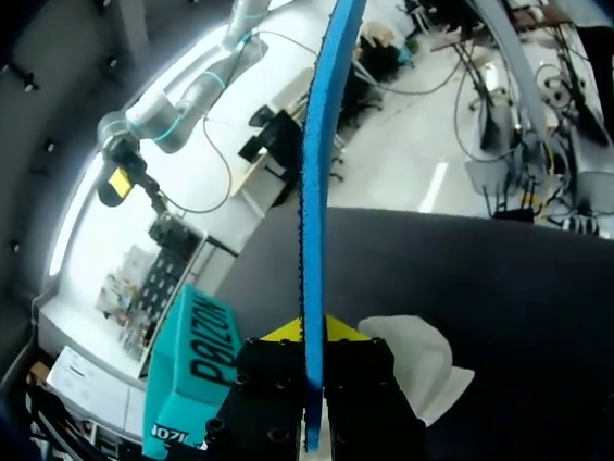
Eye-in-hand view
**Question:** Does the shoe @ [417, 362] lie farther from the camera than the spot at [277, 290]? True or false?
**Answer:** false

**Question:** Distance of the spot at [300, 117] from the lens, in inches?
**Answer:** Its depth is about 108.6 inches.

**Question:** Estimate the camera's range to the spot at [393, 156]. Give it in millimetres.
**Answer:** Depth: 1861 millimetres.

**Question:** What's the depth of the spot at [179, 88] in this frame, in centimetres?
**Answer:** Around 240.6 centimetres.

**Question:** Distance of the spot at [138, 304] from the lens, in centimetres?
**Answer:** Looks like 217.4 centimetres.

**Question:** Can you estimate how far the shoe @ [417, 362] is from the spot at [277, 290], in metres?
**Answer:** About 0.402 metres, straight-line.

